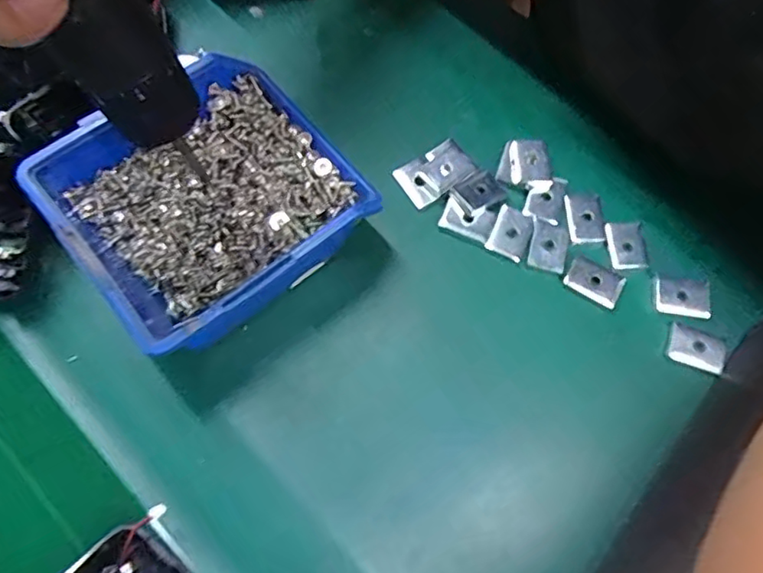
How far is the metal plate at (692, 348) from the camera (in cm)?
29.7
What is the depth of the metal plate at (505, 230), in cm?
31.6
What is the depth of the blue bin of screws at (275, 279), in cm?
28.3
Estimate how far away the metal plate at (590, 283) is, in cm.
31.1
